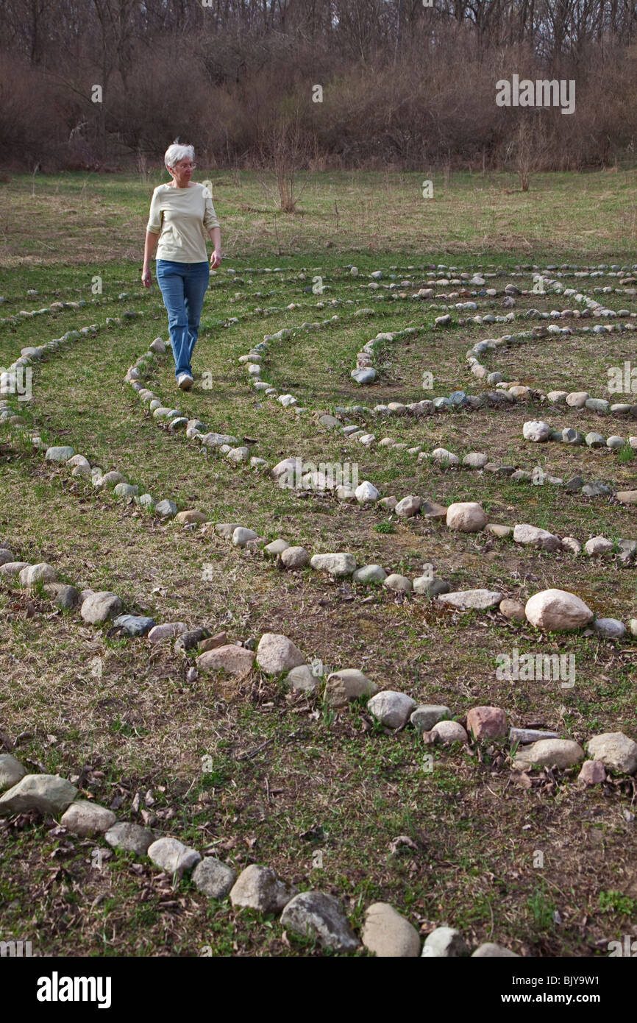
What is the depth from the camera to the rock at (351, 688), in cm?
372.3
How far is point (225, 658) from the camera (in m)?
3.951
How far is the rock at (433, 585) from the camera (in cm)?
461.7
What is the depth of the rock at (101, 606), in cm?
433.2
